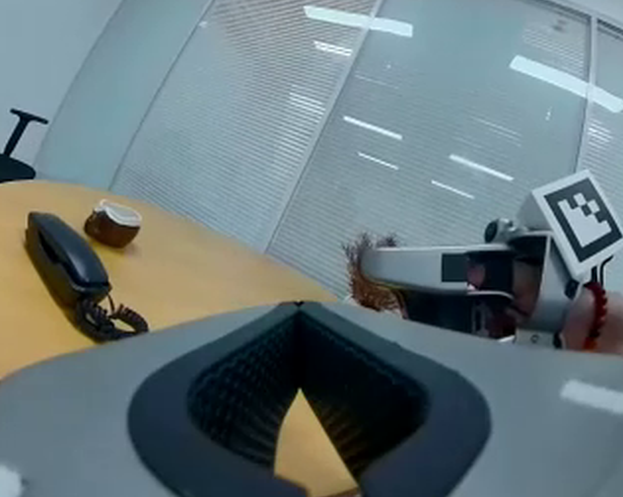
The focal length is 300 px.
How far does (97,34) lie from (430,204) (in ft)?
9.139

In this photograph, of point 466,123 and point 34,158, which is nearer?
point 466,123

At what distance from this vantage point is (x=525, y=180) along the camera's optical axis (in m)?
1.038

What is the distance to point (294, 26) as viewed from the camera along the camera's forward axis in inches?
49.62

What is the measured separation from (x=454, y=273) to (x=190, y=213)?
4.657 ft

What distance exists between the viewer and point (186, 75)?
142.5cm

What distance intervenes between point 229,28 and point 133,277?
1.584 metres

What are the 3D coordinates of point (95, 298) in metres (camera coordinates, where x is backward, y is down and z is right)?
(-0.334, 0.077, -0.265)

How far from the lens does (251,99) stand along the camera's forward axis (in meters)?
1.322

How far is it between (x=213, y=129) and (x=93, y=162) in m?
0.953

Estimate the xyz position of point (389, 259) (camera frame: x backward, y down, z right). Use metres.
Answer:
(-0.176, 0.007, 0.045)

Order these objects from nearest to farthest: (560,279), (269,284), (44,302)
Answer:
(560,279) → (44,302) → (269,284)

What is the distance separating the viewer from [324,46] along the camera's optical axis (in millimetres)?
1223

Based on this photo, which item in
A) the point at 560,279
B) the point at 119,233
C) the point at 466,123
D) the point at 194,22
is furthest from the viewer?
the point at 194,22

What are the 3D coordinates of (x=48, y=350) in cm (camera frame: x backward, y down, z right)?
(-25.2, 12.2, -26.2)

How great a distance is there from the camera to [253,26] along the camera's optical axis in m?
1.321

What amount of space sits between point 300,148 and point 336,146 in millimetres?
161

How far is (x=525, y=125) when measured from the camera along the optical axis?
1.024 metres

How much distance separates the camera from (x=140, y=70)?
1.522 metres

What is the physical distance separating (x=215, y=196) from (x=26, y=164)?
42.01 inches

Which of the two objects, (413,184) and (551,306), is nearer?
(551,306)

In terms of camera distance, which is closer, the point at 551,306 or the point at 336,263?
the point at 551,306

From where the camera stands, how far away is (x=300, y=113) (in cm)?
125.7
